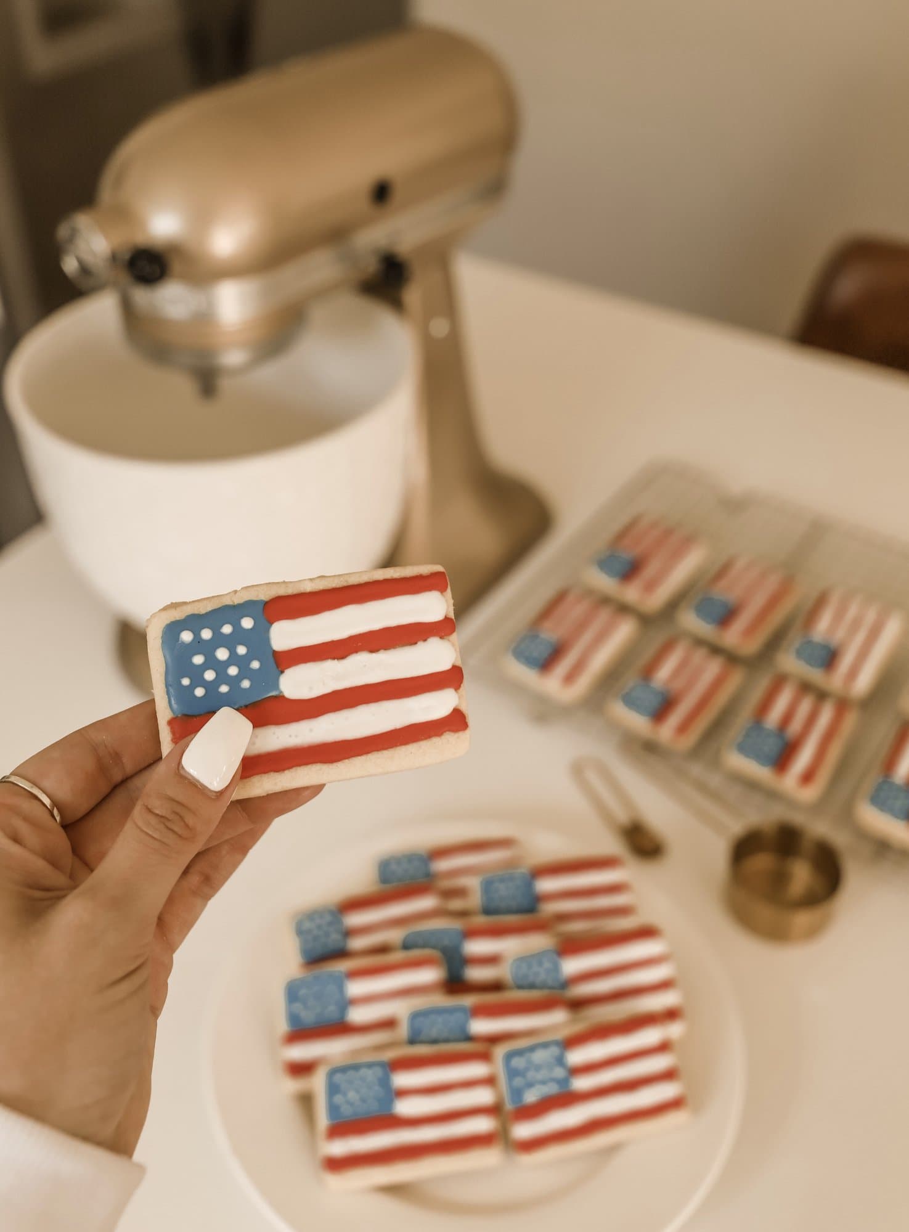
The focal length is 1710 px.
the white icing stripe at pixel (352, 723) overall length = 5.9 centimetres
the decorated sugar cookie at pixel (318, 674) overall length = 8.5 centimetres
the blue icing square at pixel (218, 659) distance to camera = 46.7 centimetres
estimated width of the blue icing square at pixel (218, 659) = 3.3 centimetres
